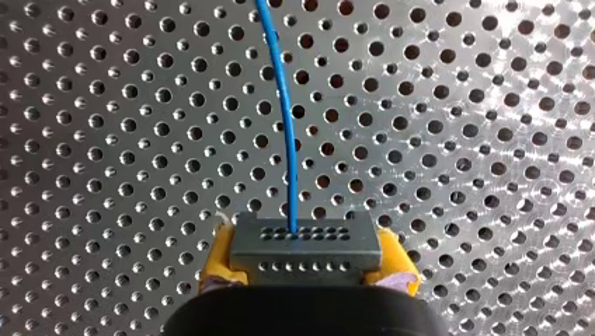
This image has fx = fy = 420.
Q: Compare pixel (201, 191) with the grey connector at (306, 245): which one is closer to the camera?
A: The grey connector at (306, 245)
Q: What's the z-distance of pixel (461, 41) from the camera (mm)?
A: About 238 mm
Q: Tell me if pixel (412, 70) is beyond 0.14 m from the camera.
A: Yes
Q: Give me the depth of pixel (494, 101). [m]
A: About 0.243 m
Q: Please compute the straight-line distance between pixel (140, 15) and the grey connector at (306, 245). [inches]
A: About 7.7 in
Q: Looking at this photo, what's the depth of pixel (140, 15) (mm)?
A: About 244 mm
